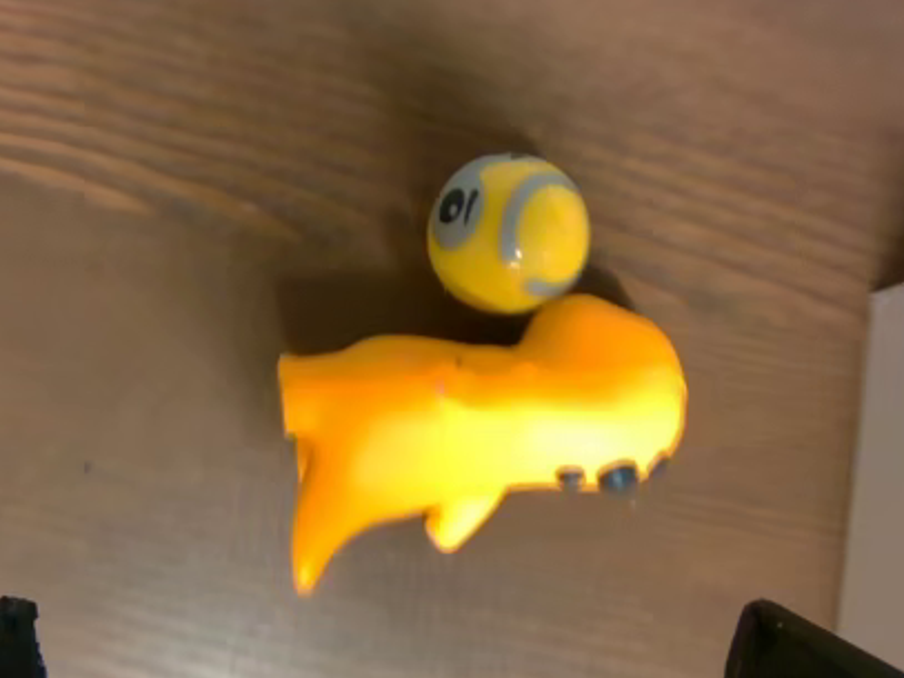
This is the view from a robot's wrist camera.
### If a horizontal line sweeps up the photo from its bottom edge, which would it touch first, the yellow toy seen at column 480, row 430 or the yellow ball seen at column 509, row 230?
the yellow toy

### Taking leftward in the camera view as positive, is the sideways position of the yellow ball seen at column 509, row 230 minus that of the gripper positive or negative?
negative

